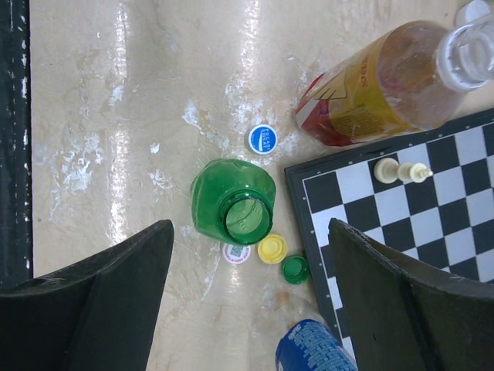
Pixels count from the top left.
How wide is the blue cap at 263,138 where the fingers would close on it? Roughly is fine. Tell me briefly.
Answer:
Approximately 28 millimetres.
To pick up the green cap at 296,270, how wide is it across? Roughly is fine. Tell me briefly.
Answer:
Around 28 millimetres across.
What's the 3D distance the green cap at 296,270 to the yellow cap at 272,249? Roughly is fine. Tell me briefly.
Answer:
Looks like 37 millimetres.
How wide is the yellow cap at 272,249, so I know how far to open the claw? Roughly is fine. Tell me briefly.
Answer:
roughly 30 millimetres
